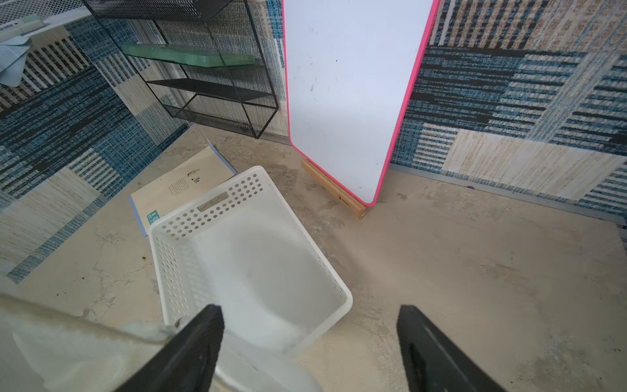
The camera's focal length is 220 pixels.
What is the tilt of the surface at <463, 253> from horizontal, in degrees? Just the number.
0
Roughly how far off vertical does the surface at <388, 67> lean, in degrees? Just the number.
10
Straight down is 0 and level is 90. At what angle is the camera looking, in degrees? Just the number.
38
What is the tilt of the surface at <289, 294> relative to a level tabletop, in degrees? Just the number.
1
